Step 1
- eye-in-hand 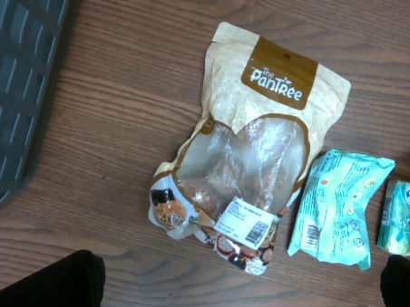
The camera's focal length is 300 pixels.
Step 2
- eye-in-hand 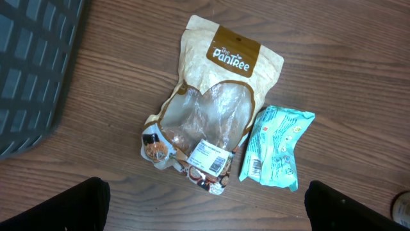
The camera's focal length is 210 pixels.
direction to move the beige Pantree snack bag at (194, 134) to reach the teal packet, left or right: right
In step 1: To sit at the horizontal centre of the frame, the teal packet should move left.
